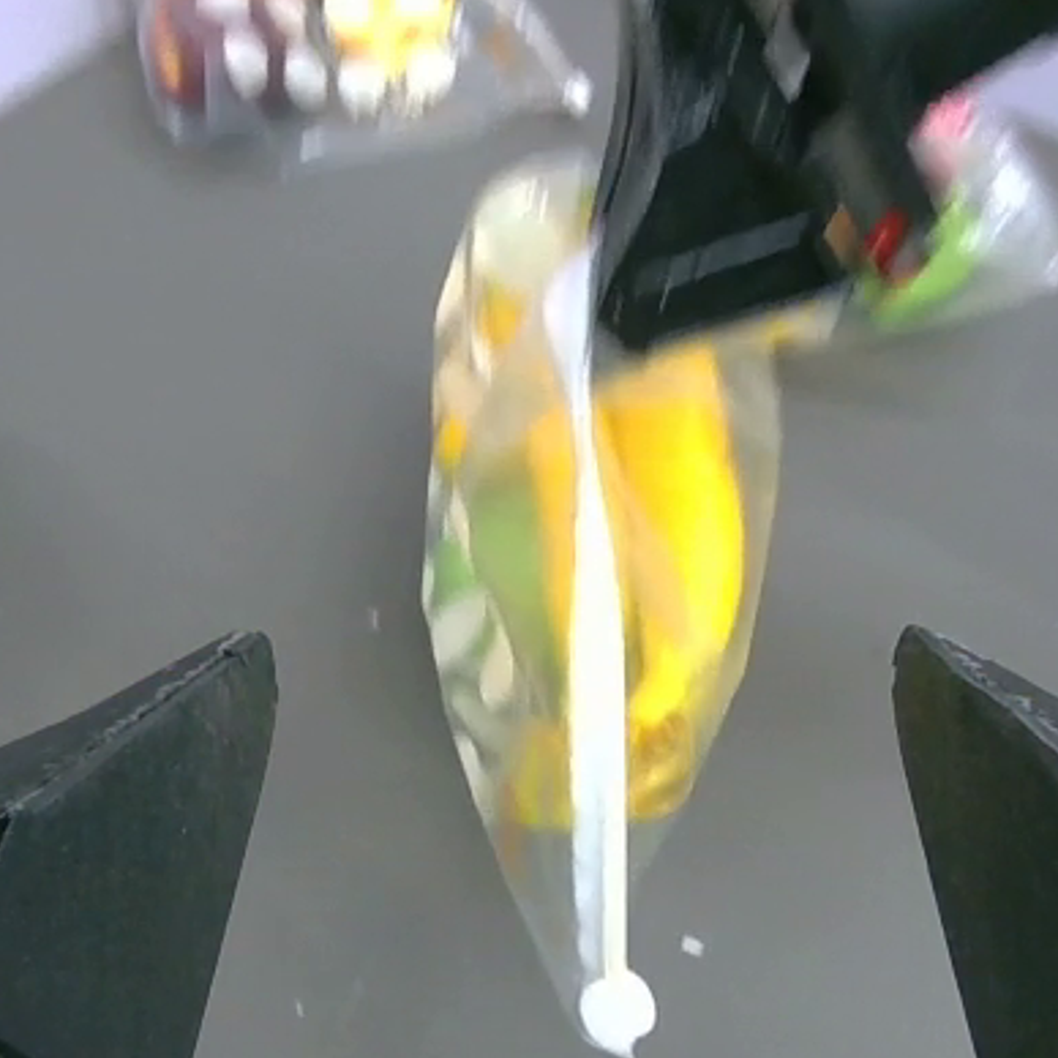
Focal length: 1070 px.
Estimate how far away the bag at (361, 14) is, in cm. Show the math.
Actual size ≈ 23.5 cm
Opposite edges: (134, 14), (538, 14)
Apparent size = 538 - 134 = 404 px
Depth = focal length · actual size / apparent size = 1070 · 23.5 / 404 = 62.2 cm
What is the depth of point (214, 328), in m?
0.544
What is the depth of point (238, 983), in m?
0.378
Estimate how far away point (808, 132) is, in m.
0.222
